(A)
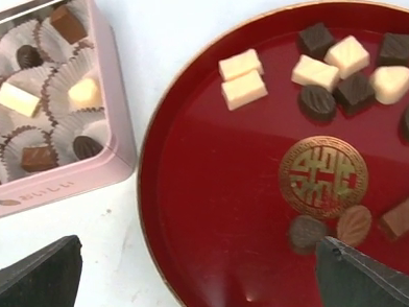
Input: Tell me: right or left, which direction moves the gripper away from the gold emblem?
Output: left
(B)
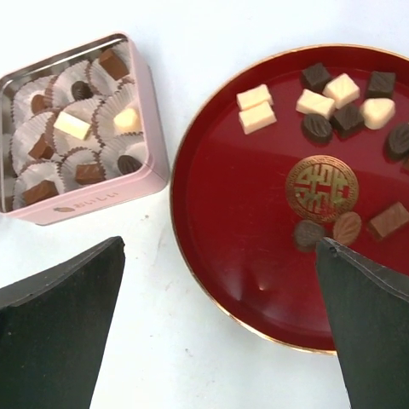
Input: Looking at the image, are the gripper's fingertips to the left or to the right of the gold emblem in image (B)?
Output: left
